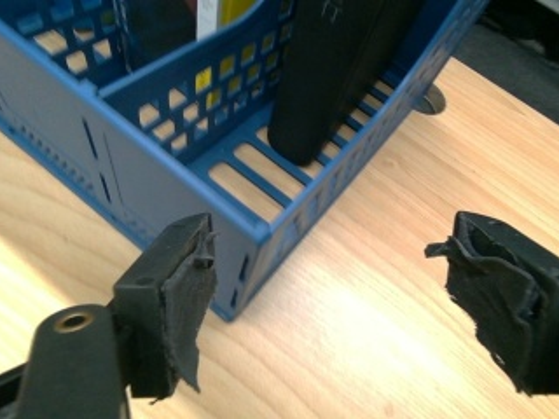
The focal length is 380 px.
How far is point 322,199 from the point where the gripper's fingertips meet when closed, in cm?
7.5

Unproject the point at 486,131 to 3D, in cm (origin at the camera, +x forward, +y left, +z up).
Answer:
(32.4, -18.3, 6.9)

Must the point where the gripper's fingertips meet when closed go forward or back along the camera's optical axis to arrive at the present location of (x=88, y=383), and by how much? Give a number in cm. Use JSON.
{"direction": "back", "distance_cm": 5.9}

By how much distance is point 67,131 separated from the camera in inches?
6.63

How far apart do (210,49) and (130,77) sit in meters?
0.044

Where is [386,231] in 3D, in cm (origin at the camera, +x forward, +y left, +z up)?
(24.9, -7.2, -1.5)

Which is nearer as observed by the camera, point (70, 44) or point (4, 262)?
point (4, 262)

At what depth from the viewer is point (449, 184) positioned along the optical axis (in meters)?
0.283

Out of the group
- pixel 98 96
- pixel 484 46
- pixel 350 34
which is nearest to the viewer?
pixel 98 96

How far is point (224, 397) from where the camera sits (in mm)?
181

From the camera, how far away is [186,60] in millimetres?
170

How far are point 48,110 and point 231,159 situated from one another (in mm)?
109

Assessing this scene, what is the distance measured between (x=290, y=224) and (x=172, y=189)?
0.047m

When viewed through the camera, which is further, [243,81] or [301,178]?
[301,178]

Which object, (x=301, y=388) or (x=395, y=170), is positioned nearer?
(x=301, y=388)

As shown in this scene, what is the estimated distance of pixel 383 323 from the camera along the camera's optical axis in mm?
216

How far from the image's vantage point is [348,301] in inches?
8.60

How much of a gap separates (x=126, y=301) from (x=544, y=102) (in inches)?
77.09

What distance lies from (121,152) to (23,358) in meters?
0.109

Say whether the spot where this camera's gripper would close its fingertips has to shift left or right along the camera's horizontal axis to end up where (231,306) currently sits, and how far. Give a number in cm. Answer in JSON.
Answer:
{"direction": "left", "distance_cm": 3.8}

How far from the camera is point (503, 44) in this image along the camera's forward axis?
68.10 inches

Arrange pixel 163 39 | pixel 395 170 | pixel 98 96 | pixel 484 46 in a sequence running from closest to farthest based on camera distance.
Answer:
pixel 98 96, pixel 163 39, pixel 395 170, pixel 484 46

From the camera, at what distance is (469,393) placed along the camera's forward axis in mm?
205

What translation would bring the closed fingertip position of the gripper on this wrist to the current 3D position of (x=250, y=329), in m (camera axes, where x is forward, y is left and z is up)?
(0.088, 0.030, -0.056)

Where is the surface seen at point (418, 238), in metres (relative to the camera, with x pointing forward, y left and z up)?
(0.252, -0.094, -0.019)

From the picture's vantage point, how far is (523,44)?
177.3 cm

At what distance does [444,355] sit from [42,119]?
24.1 cm
